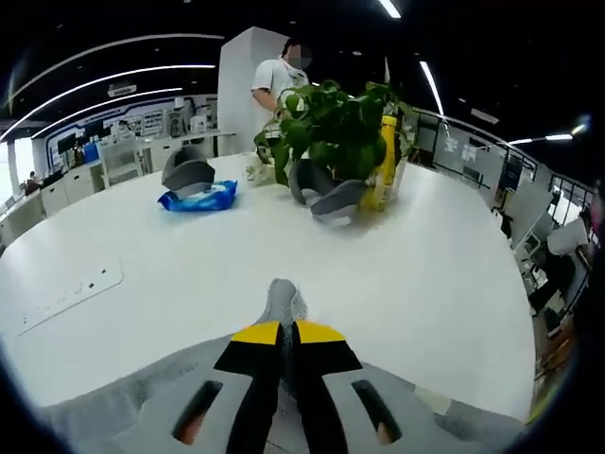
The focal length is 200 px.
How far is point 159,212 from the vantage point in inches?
14.35

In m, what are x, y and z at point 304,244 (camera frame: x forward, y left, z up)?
(0.302, -0.014, -0.021)

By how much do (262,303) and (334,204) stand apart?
200mm

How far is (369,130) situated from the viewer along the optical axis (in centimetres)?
33.3

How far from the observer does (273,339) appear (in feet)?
0.277

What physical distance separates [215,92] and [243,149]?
3693mm

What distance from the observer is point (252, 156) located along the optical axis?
472 mm

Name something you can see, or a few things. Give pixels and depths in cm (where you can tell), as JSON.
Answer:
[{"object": "flat white plate", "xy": [66, 295]}, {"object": "towel", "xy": [282, 298], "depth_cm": 12.6}, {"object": "potted plant", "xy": [331, 128], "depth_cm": 36.1}, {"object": "yellow bottle", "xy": [386, 162], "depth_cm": 36.2}, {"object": "blue packet", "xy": [198, 197], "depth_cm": 36.4}]

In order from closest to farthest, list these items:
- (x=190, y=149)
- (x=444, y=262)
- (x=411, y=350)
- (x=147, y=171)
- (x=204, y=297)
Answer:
(x=411, y=350)
(x=204, y=297)
(x=444, y=262)
(x=190, y=149)
(x=147, y=171)

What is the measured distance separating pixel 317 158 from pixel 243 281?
0.896ft

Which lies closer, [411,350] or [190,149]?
[411,350]

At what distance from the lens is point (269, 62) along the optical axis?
1008 mm

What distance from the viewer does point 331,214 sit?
0.347 m

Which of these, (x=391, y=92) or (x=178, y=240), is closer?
(x=178, y=240)

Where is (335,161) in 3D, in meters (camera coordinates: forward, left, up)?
(0.381, -0.079, 0.138)

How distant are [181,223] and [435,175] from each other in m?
1.345

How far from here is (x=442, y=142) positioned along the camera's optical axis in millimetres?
4912

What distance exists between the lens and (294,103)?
44.9 cm
